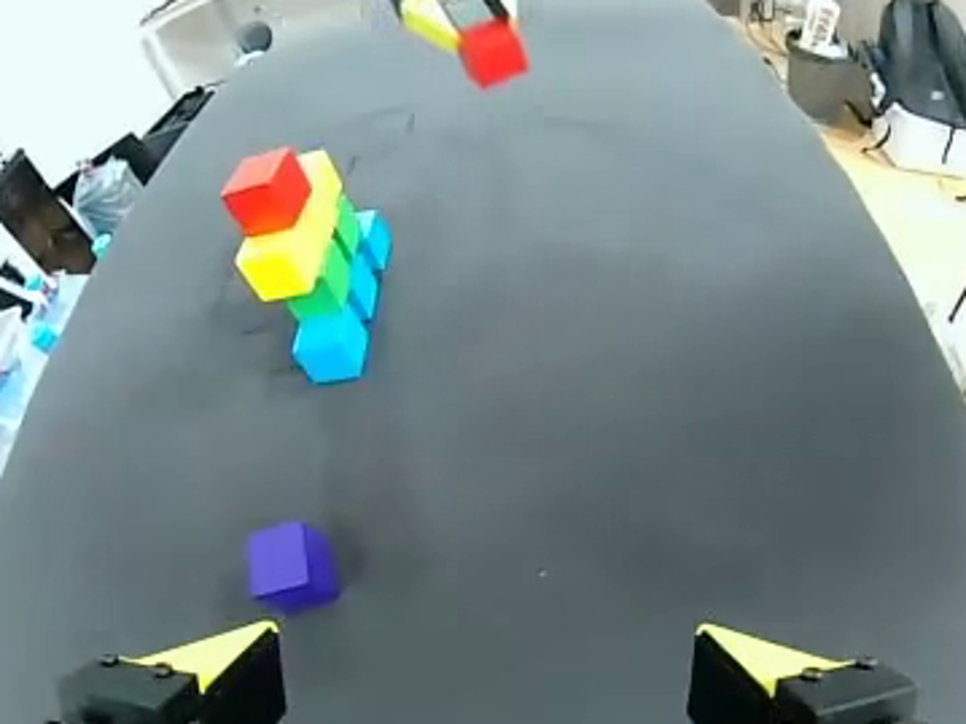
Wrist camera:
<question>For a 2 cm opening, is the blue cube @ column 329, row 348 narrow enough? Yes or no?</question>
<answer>no</answer>
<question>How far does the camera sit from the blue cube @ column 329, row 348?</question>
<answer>29.4 cm</answer>
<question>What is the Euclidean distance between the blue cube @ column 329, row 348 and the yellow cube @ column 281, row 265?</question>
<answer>5.7 cm</answer>
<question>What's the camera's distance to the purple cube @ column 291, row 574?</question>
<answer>22.7 cm</answer>
